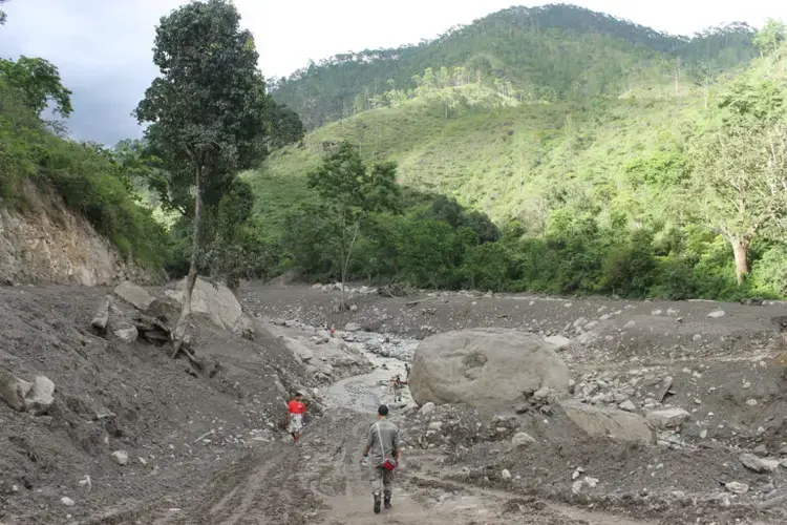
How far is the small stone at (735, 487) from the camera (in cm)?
814.1
